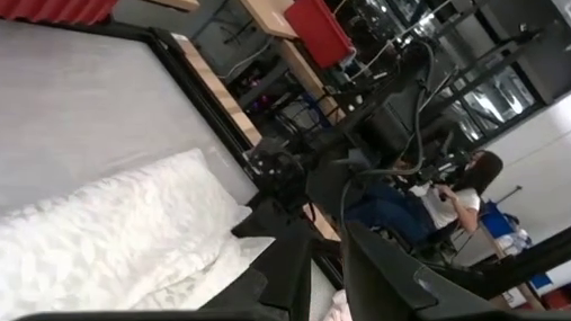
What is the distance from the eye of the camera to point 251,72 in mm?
2522

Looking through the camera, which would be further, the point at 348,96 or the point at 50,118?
the point at 348,96

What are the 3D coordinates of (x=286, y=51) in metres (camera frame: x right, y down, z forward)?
(0.006, -0.556, 1.887)

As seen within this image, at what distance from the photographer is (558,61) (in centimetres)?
428.1

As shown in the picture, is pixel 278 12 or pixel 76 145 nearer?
pixel 76 145

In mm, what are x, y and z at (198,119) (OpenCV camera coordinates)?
(-162, -75, 687)

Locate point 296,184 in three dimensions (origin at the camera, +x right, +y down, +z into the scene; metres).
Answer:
(0.015, 0.033, 0.498)

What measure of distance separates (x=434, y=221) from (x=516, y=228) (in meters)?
1.585

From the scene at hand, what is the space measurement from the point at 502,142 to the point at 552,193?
0.804 metres

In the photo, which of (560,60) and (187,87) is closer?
(187,87)

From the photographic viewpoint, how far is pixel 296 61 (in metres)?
1.880

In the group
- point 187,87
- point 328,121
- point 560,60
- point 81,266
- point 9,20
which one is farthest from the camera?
point 560,60

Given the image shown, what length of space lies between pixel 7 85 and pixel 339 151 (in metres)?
0.380

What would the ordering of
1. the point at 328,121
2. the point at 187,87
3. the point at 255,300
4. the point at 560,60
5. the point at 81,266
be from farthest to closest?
the point at 560,60 > the point at 328,121 > the point at 187,87 > the point at 81,266 > the point at 255,300

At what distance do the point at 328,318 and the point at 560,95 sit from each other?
4.956 meters

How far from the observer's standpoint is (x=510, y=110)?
4487mm

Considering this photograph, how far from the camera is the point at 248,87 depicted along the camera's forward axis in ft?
8.288

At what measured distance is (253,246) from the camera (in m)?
0.562

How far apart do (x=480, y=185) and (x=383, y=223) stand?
25.47 inches

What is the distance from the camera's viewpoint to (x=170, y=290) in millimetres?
388

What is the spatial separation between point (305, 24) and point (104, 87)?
171.0 centimetres

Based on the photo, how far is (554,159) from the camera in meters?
4.221

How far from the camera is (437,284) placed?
0.066 metres
